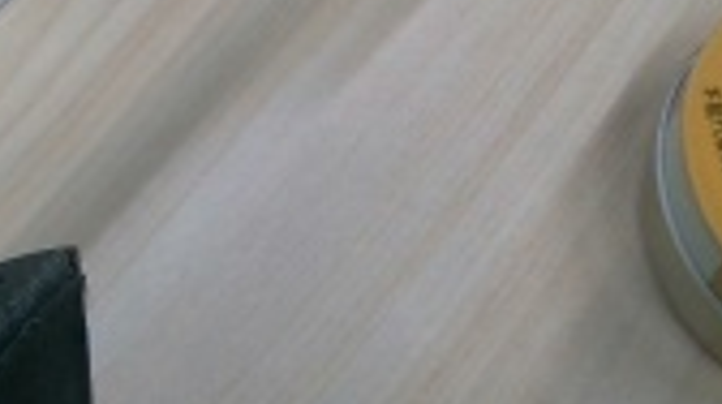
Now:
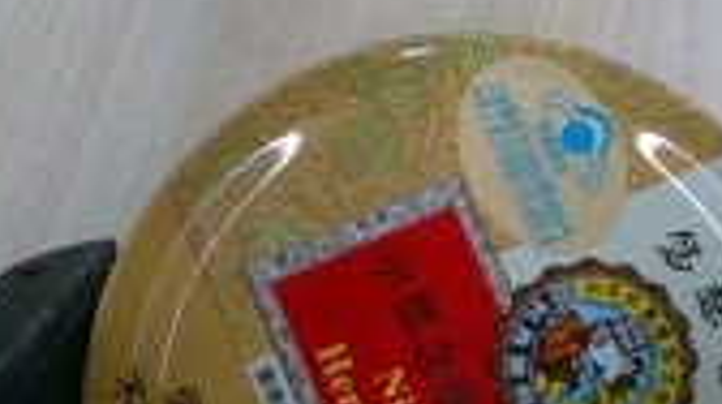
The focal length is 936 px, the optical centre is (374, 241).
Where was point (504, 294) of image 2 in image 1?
out of view
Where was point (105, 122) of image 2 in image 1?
[628, 6]
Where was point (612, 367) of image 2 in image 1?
out of view
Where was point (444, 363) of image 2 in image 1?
out of view
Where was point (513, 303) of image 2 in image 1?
out of view
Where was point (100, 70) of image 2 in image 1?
out of view
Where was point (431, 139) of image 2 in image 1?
out of view
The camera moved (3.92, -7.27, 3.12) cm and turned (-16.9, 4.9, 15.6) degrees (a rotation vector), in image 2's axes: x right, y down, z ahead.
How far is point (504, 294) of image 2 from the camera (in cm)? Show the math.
Same point in image 1: out of view, so can't triangulate
Depth ≈ 7.9 cm
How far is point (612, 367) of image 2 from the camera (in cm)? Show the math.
Same point in image 1: out of view, so can't triangulate
Depth ≈ 7.8 cm
